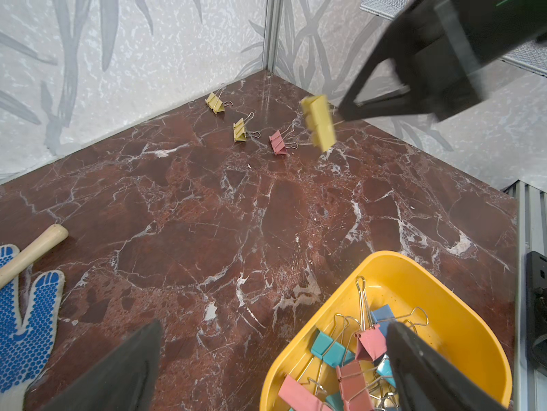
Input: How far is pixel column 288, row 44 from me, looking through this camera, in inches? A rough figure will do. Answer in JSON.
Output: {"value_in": 27}
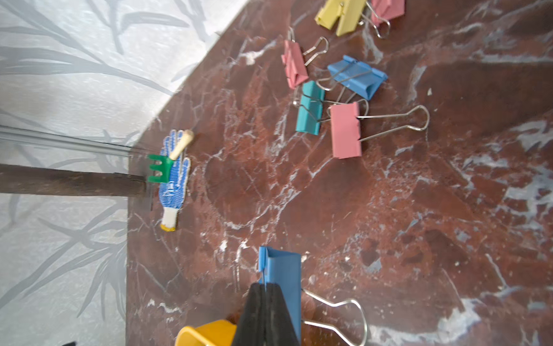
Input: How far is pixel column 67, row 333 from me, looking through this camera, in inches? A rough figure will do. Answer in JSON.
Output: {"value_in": 23}
